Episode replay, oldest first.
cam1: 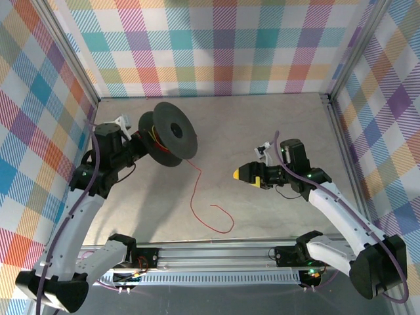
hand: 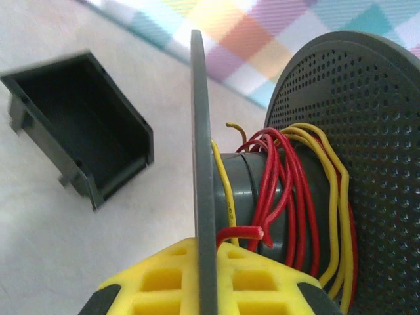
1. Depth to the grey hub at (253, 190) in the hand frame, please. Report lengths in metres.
0.123
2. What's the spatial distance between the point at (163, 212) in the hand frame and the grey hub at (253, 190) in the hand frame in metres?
0.328
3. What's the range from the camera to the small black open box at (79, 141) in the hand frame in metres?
0.378
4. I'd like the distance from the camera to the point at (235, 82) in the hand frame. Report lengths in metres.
0.681
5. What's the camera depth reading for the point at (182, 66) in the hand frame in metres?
0.597
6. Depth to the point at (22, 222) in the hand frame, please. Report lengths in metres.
0.303
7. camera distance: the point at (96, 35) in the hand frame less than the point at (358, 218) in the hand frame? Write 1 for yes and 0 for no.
0
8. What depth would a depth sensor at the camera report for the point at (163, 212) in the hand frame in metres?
0.429
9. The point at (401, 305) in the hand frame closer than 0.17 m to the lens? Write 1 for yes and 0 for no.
1
